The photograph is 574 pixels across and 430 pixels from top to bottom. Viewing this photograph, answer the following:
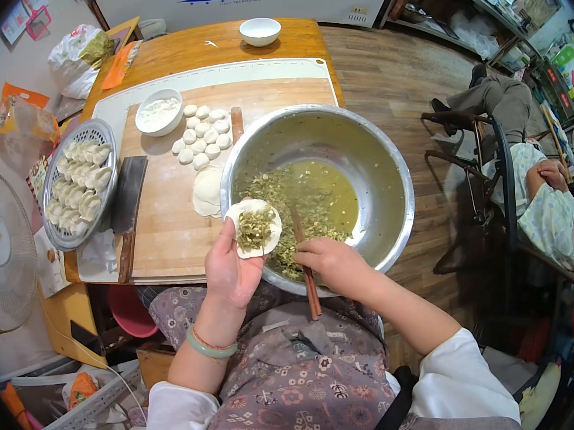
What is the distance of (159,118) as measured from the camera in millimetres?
471

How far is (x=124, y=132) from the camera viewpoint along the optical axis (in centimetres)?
48.2

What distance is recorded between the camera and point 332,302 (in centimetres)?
42.9

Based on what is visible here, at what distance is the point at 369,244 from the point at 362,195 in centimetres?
11.2

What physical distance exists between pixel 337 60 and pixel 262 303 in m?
1.51

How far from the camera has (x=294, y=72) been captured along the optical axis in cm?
57.0

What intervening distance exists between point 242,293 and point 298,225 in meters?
0.20

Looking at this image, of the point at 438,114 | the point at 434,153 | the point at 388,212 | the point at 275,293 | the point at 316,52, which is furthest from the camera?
the point at 434,153

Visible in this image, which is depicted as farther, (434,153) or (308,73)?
(434,153)

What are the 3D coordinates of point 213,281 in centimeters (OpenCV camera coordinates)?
(-8.8, 7.9, 25.4)

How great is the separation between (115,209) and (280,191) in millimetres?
418

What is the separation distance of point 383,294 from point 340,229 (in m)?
0.21

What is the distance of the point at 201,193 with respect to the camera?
0.47m

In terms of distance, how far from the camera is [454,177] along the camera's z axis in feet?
3.83

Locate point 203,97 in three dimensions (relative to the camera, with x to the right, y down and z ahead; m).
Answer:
(-0.221, -0.306, 0.507)

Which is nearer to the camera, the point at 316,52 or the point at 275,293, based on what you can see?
the point at 275,293

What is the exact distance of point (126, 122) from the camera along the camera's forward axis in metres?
0.49

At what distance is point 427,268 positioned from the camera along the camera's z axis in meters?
1.04

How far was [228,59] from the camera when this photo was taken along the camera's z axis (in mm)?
566

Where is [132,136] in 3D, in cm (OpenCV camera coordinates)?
(-41.9, -21.0, 48.2)

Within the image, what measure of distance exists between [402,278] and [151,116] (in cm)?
120.0

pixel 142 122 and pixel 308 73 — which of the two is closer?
pixel 142 122

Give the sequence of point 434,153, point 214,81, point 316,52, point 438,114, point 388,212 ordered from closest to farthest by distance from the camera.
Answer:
point 388,212
point 214,81
point 316,52
point 438,114
point 434,153
